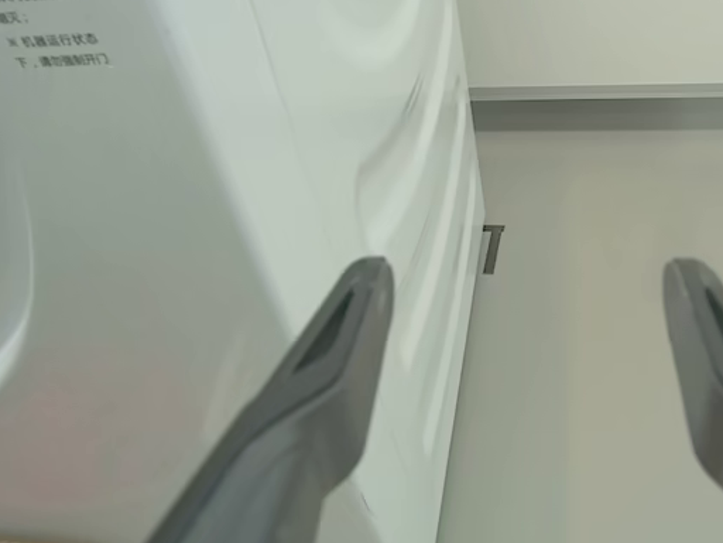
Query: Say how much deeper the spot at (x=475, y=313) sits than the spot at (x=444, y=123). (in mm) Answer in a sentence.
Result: My estimate is 138 mm.
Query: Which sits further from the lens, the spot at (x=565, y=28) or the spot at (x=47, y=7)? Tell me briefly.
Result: Probably the spot at (x=565, y=28).
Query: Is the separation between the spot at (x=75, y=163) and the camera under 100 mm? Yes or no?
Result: no
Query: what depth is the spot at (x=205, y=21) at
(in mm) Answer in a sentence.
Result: The depth is 216 mm.
